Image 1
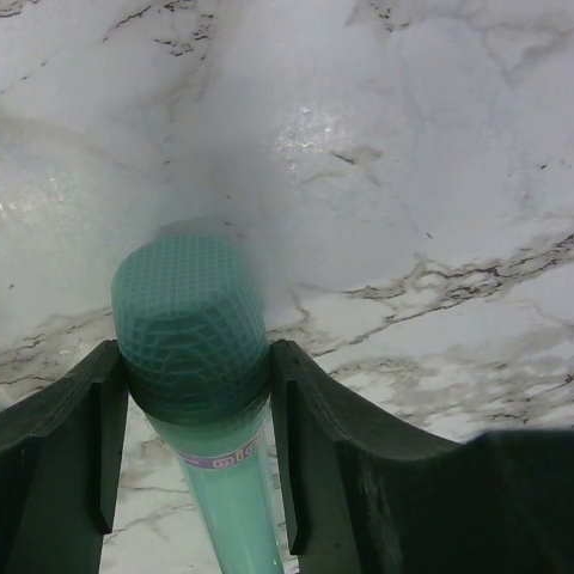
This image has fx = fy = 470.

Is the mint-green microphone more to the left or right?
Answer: left
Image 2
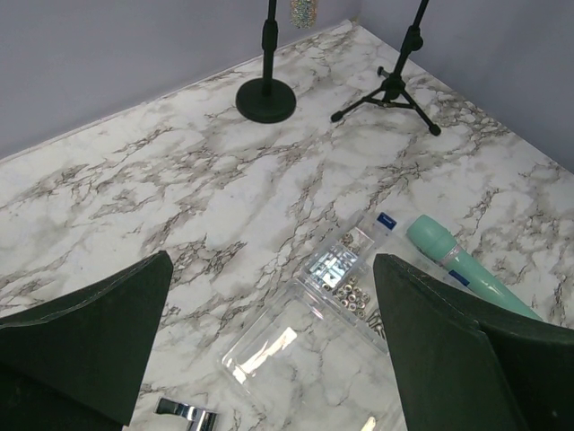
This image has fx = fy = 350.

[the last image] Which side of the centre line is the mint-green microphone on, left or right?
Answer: right
